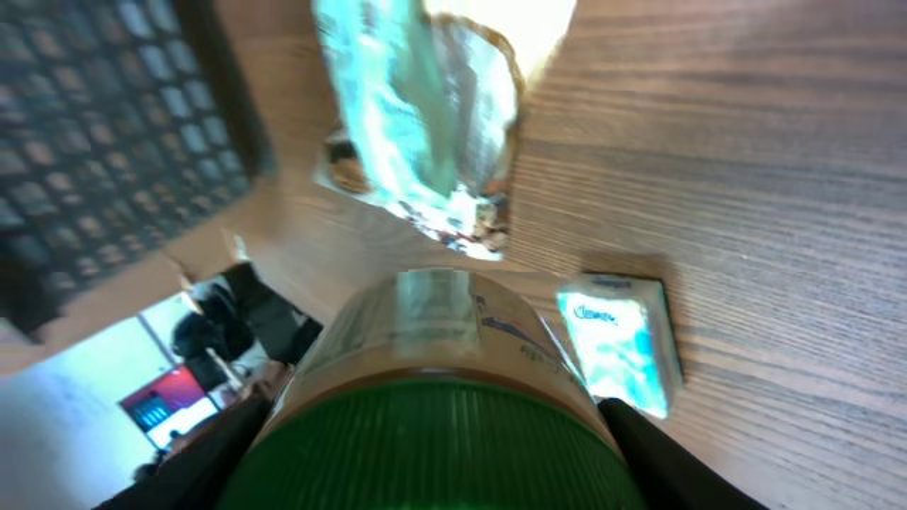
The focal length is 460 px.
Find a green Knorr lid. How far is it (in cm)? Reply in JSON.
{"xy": [414, 444], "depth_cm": 5.8}
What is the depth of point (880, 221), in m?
0.159
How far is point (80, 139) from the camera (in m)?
0.386
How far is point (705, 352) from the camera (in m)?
0.240
